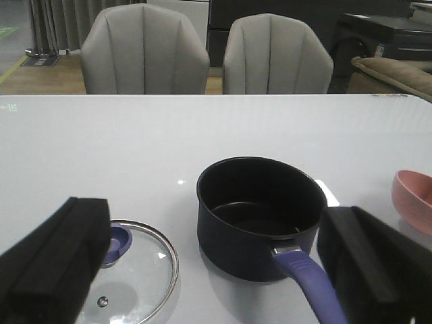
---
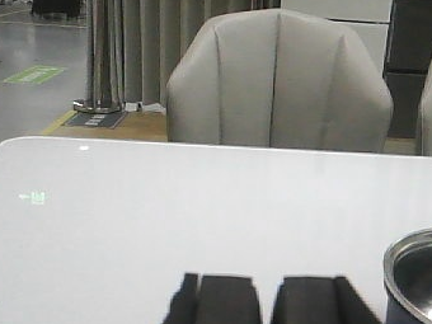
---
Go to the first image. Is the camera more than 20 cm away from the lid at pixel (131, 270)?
yes
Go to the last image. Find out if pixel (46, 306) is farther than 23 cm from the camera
yes
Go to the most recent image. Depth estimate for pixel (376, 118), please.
128.1 cm
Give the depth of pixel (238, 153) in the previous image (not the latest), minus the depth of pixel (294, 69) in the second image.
-69.8 cm
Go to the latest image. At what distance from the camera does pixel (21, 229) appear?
64.2 cm
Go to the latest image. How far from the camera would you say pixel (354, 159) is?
90.1 cm
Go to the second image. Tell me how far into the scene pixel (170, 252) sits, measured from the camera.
60.3 cm
